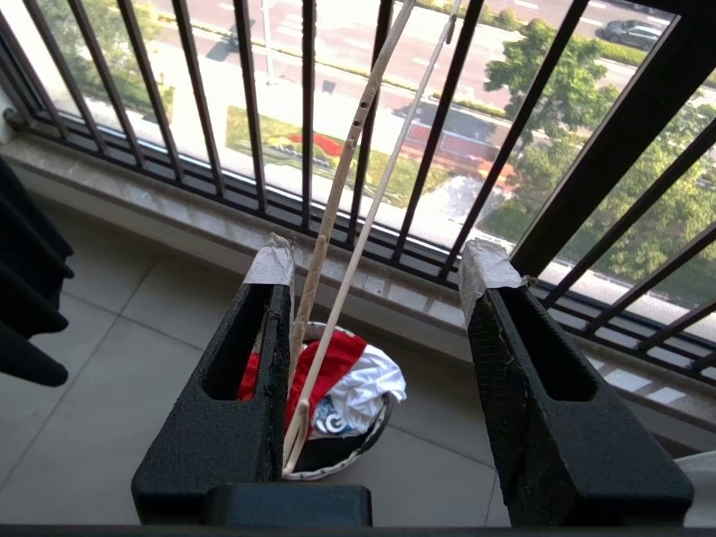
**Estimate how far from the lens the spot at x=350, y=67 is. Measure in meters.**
0.858

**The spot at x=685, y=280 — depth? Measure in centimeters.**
100.8

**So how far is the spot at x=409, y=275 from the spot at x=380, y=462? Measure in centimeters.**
51.9

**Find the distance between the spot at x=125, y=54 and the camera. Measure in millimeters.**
1047

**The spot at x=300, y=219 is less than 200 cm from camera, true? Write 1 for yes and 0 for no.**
1

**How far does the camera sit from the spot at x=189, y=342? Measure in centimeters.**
144.2

